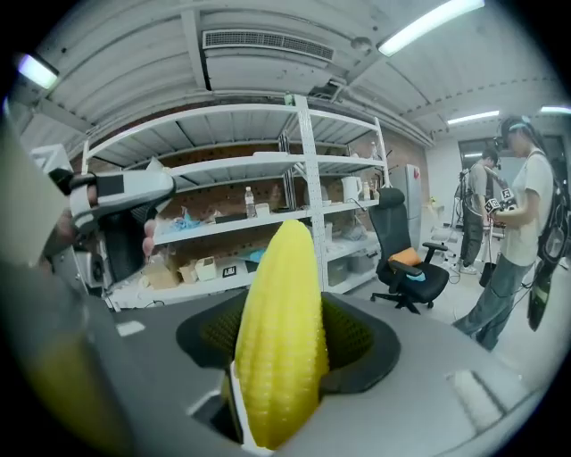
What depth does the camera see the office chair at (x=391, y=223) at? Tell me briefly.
The camera is separated from the office chair at (x=391, y=223) by 0.997 m.

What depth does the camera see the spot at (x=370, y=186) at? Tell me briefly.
The camera is separated from the spot at (x=370, y=186) by 1.332 m.

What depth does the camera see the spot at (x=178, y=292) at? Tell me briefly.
The camera is separated from the spot at (x=178, y=292) by 0.765 m.

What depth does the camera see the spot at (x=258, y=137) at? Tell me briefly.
The camera is separated from the spot at (x=258, y=137) by 1.307 m.

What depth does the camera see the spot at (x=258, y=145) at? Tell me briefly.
The camera is separated from the spot at (x=258, y=145) by 1.397 m.

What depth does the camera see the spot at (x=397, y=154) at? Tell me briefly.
The camera is separated from the spot at (x=397, y=154) by 2.163 m.

